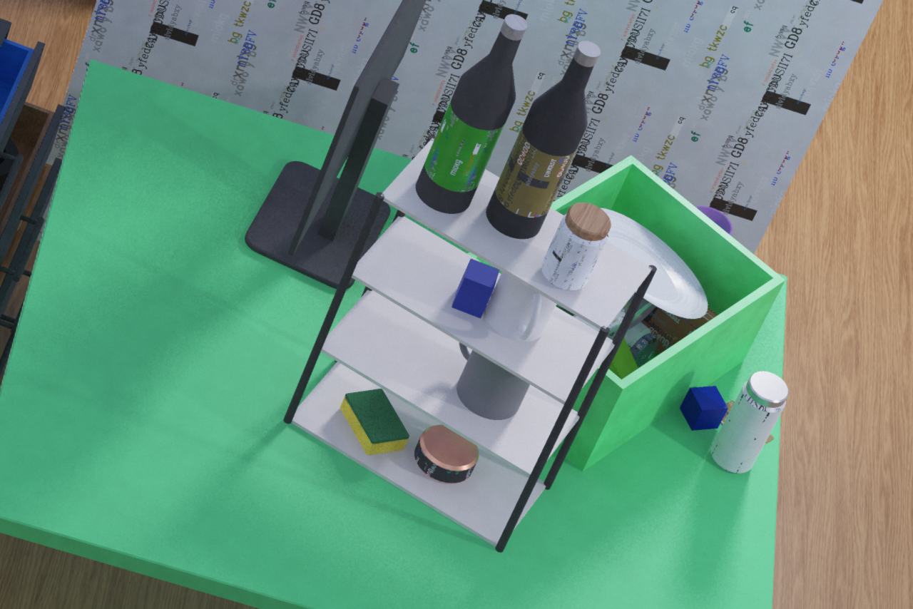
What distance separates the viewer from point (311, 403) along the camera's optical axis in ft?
17.183

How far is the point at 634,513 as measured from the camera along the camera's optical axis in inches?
208.36

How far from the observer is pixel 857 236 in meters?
6.907

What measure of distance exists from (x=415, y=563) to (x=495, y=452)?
7.27 inches

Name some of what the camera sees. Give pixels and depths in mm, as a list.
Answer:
- jar (576, 246): 4848 mm

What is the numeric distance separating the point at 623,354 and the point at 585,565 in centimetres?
36.3

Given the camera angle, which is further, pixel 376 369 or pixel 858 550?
pixel 858 550

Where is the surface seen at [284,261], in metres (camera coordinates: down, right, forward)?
(-0.062, -0.245, 5.422)

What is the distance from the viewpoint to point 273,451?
5.155 metres

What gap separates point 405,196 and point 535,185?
0.578 feet

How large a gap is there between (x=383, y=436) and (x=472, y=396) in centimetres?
16.1

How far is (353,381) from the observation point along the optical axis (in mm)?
5295

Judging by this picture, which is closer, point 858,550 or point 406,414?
point 406,414

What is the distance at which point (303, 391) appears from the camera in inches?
203.26

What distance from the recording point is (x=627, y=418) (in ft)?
17.454

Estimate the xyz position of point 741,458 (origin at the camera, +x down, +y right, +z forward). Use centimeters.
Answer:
(21.8, 40.3, 538.7)

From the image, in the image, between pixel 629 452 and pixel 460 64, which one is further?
pixel 460 64

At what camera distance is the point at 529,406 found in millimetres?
5157
